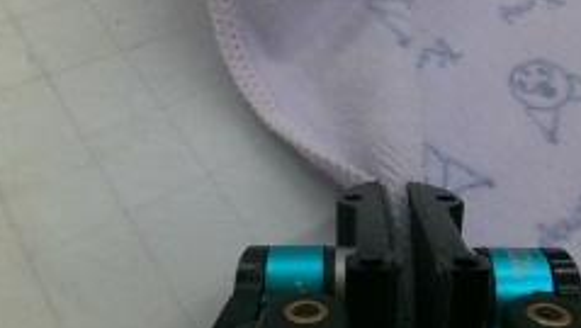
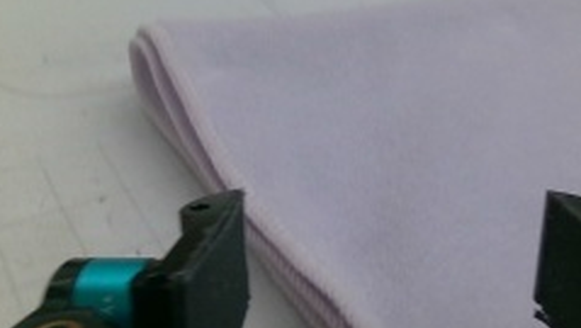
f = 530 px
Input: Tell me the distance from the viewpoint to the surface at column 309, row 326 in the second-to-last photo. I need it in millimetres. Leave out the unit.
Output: 65
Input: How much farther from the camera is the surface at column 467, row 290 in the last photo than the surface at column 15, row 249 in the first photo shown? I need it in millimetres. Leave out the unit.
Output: 45
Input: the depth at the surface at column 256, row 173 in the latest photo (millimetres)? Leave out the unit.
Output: 176
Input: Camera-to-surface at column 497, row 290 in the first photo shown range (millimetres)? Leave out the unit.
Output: 75
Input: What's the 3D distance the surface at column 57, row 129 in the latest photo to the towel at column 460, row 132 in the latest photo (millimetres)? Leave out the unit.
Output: 154
